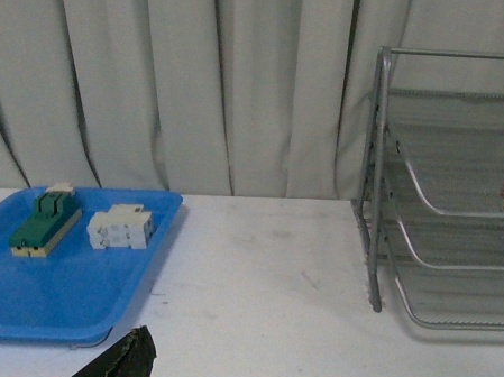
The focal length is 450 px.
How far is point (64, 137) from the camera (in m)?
0.68
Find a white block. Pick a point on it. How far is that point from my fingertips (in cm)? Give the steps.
Where the fingertips would meet: at (326, 333), depth ≈ 10.2 cm
White block: at (120, 228), depth ≈ 59.3 cm
Forward = object depth - fingertip depth = 59.3 - 10.2 = 49.1 cm
Right of the fingertips ≈ -22.9 cm
Down from the fingertips ≈ -3.5 cm
Distance = √(forward² + right² + down²) = √(49.1² + (-22.9)² + (-3.5)²) = 54.3 cm
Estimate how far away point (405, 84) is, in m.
0.63
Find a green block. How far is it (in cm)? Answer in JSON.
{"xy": [44, 221], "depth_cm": 60.6}
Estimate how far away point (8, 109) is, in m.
0.66
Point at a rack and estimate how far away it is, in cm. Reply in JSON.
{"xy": [377, 187], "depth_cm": 50.7}
